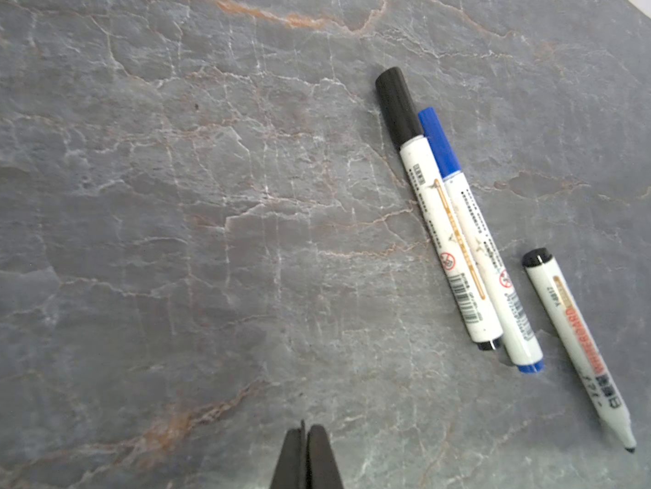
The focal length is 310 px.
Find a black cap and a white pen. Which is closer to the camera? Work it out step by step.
Black cap: pixel (396, 102), depth ~ 15.5 cm
White pen: pixel (539, 262), depth ~ 17.9 cm
Depths: 15.5 < 17.9
Closer to the camera: black cap
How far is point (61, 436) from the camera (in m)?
0.098
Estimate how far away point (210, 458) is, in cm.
11.1
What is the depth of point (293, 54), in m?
0.148
